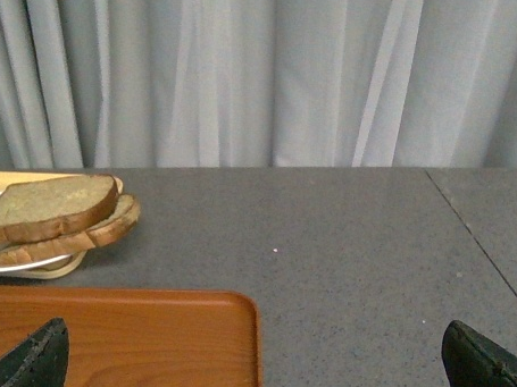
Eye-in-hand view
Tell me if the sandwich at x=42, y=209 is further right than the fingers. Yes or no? No
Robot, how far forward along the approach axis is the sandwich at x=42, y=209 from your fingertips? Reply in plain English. Moving straight along its axis, the tool tip reaches the level of the sandwich at x=42, y=209 after 34.2 cm.
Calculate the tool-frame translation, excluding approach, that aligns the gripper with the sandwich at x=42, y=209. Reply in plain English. In the tool frame, pointing the fingers straight at the sandwich at x=42, y=209 calls for a shift of 19.2 cm left and 14.6 cm down.
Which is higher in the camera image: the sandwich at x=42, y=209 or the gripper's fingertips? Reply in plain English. In the camera image, the sandwich at x=42, y=209 appears higher than the gripper's fingertips.
